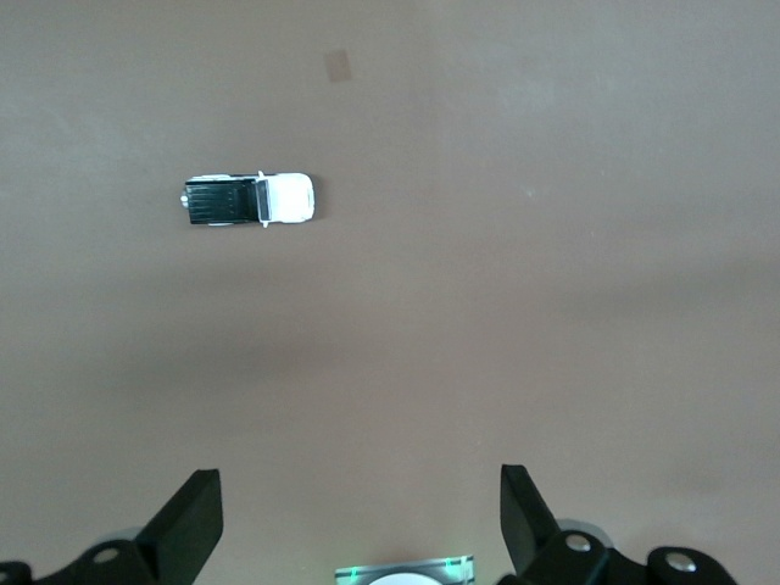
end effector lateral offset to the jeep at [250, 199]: Left 136 mm.
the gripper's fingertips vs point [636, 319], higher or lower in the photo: Lower.
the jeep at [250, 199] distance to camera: 480 mm.
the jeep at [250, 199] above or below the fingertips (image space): Above.
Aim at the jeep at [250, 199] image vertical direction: Up.
